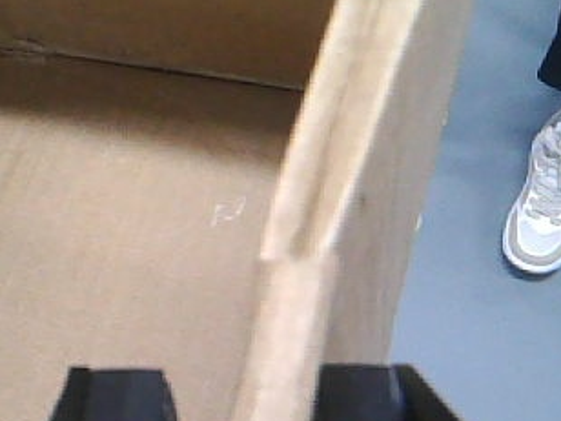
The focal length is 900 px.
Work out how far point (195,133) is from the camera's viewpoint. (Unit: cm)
Depth: 33 centimeters.
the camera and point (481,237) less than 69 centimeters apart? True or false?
False.
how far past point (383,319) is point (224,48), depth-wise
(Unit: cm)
Estimated 15 centimeters.
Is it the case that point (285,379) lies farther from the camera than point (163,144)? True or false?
False.
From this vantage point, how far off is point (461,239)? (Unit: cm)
Roughly 108 centimeters from the viewpoint.
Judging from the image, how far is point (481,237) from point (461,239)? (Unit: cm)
My estimate is 2 centimeters.
